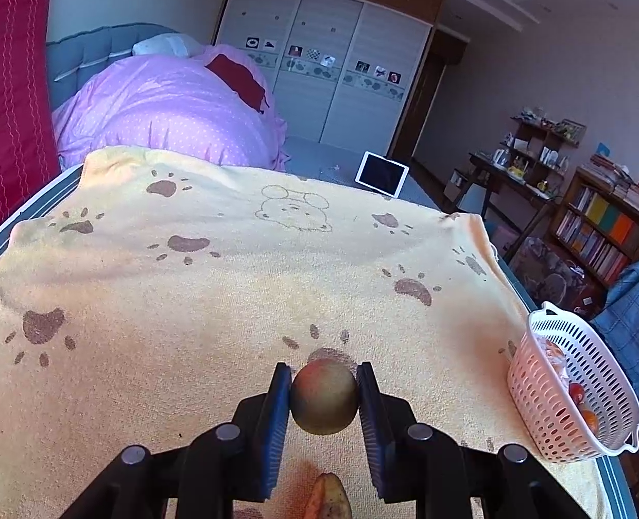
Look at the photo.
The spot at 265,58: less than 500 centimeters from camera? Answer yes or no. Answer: yes
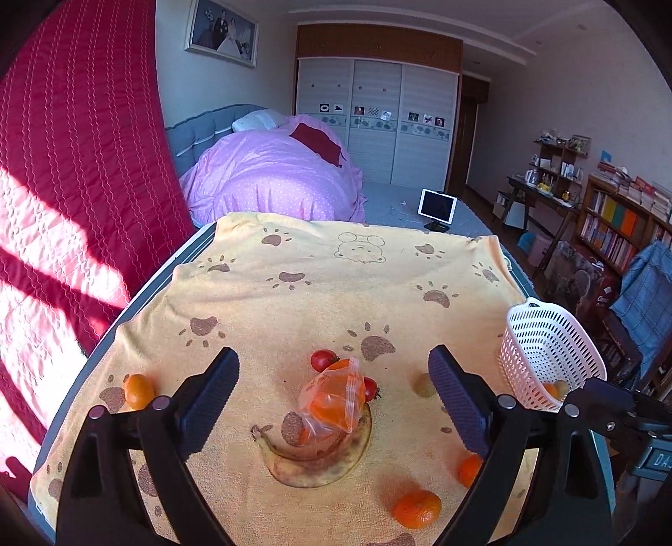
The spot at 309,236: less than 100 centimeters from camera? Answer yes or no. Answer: yes
